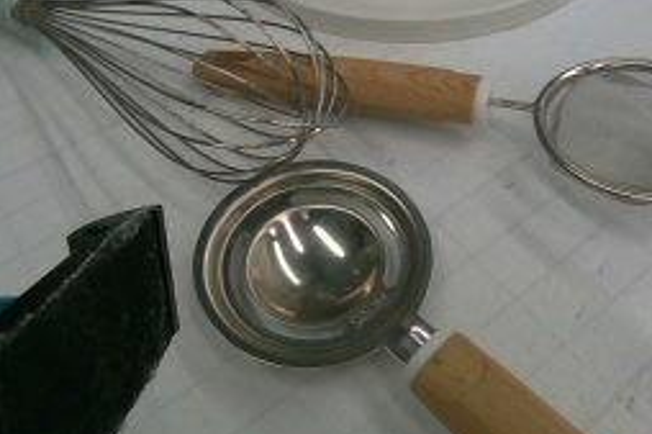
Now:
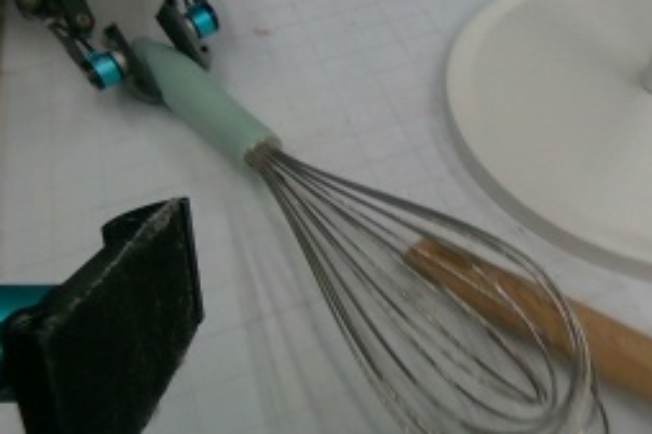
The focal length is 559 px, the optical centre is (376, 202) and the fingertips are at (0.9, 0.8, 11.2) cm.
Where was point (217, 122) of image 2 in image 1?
out of view
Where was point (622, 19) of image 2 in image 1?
out of view
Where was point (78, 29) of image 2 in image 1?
out of view
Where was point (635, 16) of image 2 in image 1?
out of view
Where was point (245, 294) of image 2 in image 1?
[37, 137]
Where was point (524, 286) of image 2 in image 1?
[299, 56]
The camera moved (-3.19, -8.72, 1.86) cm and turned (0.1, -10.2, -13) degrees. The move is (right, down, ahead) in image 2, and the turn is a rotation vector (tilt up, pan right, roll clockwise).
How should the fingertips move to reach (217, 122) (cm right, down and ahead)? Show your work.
Same point in image 1: out of view, so can't triangulate
Depth by eye ≈ 25.3 cm
Right of the camera = (x - centre x) * depth / focal length = (217 - 376) * 25.3 / 559 = -7.2 cm
Down from the camera = (y - centre y) * depth / focal length = (122 - 202) * 25.3 / 559 = -3.6 cm
From the fingertips = (right, down, depth) - fingertips = (-7.2, -3.6, 25.3) - (0.9, 0.8, 11.2) = (-8.1, -4.4, 14.1) cm
Is that point where the fingertips would close? no
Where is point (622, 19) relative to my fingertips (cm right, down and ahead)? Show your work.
Same point in image 1: out of view, so can't triangulate
Depth by eye ≈ 30.0 cm
Right of the camera = (x - centre x) * depth / focal length = (622 - 376) * 30.0 / 559 = 13.2 cm
Down from the camera = (y - centre y) * depth / focal length = (19 - 202) * 30.0 / 559 = -9.8 cm
From the fingertips = (right, down, depth) - fingertips = (13.2, -9.8, 30.0) - (0.9, 0.8, 11.2) = (12.3, -10.6, 18.8) cm
Is that point where the fingertips would close? no
